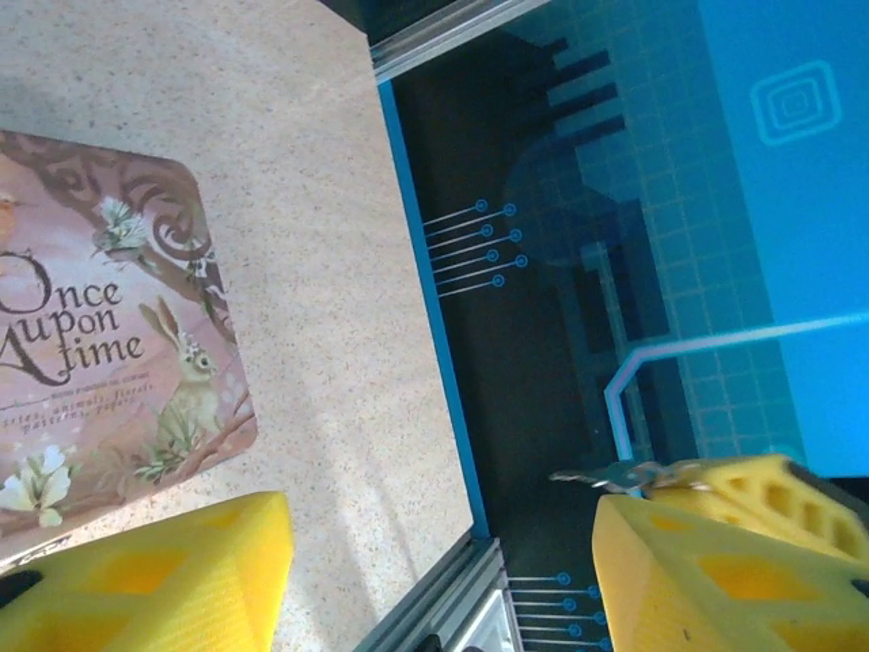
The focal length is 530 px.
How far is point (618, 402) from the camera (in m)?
0.690
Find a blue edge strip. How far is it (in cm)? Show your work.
Pixel: (387, 98)
Endpoints: (386, 82), (481, 536)
Span in pixels = √((481 - 386)² + (536 - 82)²) = 464 px
Actual span ≈ 69.5 cm
Distance = focal length × actual span / span in pixels = 530 × 69.5 / 464 = 79.4 cm
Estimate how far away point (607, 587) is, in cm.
8.6
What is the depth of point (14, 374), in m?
0.216
